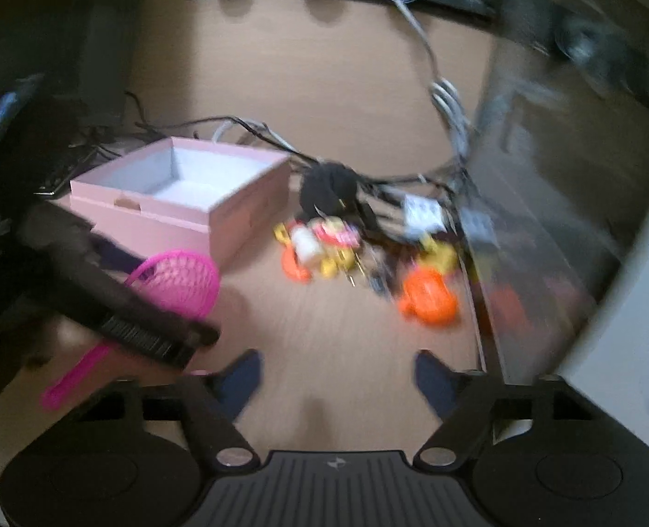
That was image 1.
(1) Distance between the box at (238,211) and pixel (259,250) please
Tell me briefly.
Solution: 48 millimeters
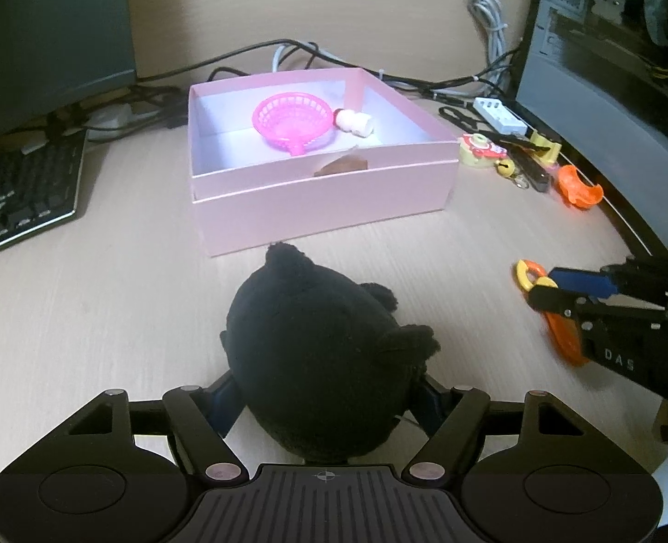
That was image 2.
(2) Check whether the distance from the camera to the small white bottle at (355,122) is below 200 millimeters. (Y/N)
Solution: N
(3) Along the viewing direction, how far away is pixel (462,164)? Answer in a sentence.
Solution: It's 347 millimeters away.
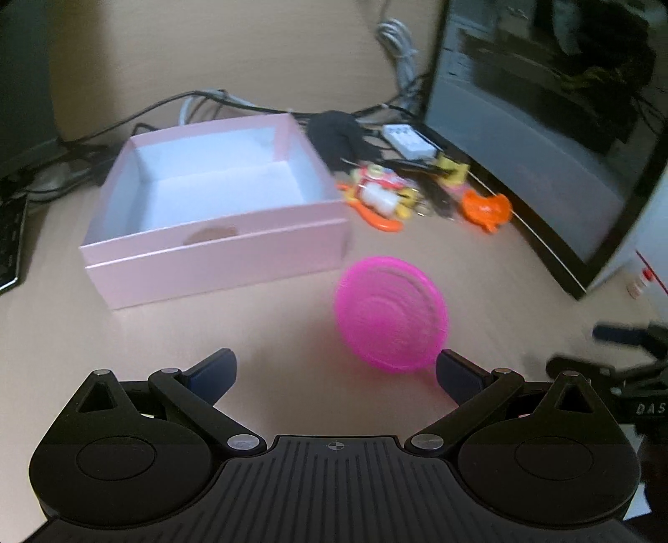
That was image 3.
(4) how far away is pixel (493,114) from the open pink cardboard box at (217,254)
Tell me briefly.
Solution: About 354 millimeters, straight-line.
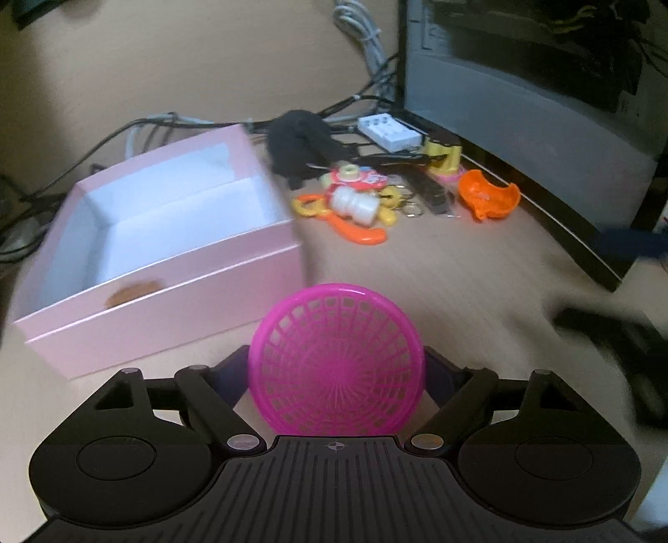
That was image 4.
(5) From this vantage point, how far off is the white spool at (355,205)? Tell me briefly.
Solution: About 246 millimeters from the camera.
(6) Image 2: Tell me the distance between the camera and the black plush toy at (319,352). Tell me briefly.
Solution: Roughly 105 millimeters.
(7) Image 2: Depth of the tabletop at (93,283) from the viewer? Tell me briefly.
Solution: Approximately 216 millimeters.
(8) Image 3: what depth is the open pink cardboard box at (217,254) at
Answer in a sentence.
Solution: I'd say 207 millimeters.
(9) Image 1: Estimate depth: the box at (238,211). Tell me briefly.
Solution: Close to 323 millimeters.
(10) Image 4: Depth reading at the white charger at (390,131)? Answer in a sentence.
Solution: It's 370 millimeters away.
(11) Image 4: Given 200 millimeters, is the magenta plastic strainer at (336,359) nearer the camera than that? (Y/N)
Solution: Y
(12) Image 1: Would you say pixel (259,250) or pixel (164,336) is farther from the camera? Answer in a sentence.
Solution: Pixel (259,250) is further away.
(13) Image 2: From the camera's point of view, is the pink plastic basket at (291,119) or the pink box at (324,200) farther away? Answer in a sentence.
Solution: The farther one is the pink plastic basket.
